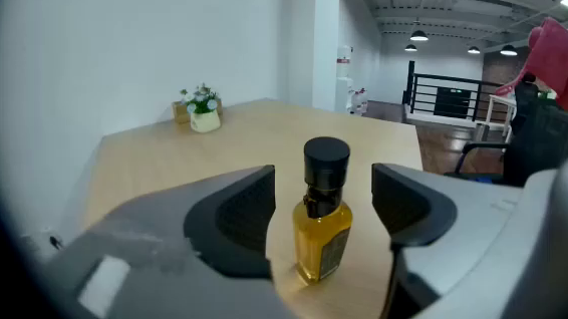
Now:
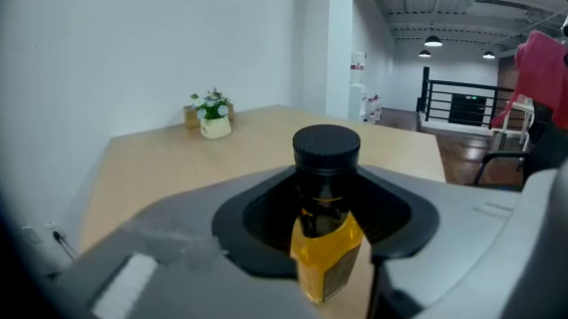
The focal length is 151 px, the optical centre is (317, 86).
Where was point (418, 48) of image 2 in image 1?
[405, 42]
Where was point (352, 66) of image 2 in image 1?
[339, 60]
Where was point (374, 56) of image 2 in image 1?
[361, 50]
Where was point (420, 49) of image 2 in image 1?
[407, 43]
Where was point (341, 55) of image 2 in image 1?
[328, 49]
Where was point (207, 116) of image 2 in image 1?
[196, 111]
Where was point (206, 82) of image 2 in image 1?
[195, 78]
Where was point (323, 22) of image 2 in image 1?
[309, 17]
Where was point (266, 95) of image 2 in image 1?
[253, 90]
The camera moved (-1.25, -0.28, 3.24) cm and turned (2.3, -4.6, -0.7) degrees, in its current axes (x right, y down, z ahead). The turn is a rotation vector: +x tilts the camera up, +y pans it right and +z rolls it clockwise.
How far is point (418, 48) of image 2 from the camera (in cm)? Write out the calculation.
Match in image 1: (405, 42)
Lens distortion: too large to triangulate
Depth by eye ≈ 431.4 cm
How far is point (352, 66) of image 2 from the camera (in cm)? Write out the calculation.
Match in image 1: (339, 60)
Lens distortion: small
Without the rotation = (339, 60) rotated by (-2.3, 4.6, 0.7) degrees = (352, 66)
Parallax in x = 352 − 352 = 0 px, too small to triangulate
Depth by eye ≈ 196.8 cm
